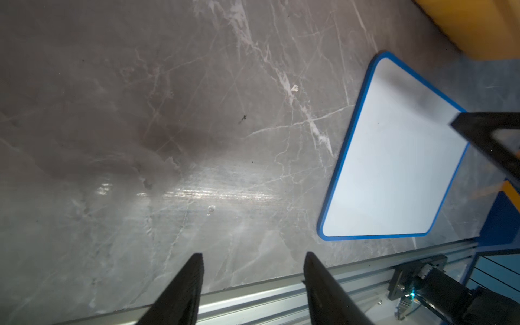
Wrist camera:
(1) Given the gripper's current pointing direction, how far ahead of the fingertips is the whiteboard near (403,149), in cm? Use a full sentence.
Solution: Ignoring sideways offset, the whiteboard near (403,149) is ahead of the fingertips along the gripper's pointing direction by 16.8 cm.
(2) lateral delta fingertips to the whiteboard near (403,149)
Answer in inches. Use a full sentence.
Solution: Centering the tool tip on the whiteboard near (403,149) calls for a sideways translation of 8.1 in right.
